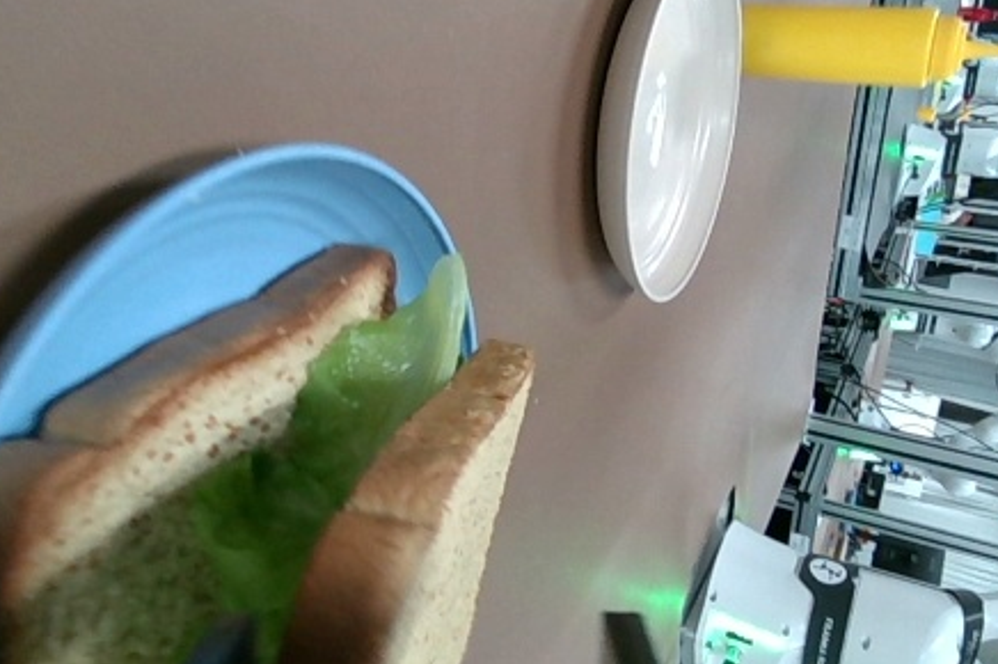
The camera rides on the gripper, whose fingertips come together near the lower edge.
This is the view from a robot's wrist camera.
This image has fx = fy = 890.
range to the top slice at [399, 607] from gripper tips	0.03 meters
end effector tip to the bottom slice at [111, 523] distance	0.07 meters
